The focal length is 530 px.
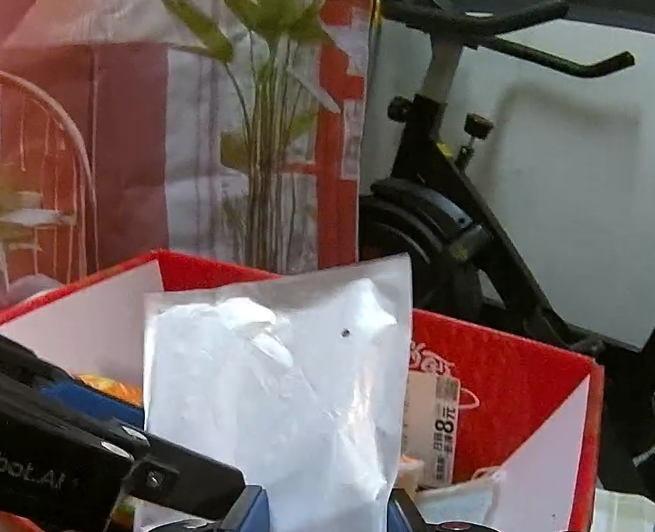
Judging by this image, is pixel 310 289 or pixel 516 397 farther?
pixel 516 397

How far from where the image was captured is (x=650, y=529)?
0.989ft

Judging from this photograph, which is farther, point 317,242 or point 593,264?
point 593,264

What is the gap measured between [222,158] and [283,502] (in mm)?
716

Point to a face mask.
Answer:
(467, 494)

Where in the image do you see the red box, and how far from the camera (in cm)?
[511, 375], 27.8 cm

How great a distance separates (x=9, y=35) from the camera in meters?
0.521

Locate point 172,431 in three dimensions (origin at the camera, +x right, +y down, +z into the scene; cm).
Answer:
(-4.9, 5.1, 16.1)

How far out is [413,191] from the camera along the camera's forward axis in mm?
1047

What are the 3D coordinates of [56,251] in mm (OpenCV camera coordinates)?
(-351, -32, 646)

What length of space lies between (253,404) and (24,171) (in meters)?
0.575

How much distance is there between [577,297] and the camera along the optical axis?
110.9cm

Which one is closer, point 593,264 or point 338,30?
point 338,30

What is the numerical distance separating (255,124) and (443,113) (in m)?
0.391

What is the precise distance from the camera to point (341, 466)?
139 millimetres

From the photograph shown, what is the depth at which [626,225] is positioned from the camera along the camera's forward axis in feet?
3.337

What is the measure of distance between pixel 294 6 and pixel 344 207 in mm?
381

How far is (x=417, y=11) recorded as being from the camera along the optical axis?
0.751 meters

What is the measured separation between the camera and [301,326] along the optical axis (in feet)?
0.549
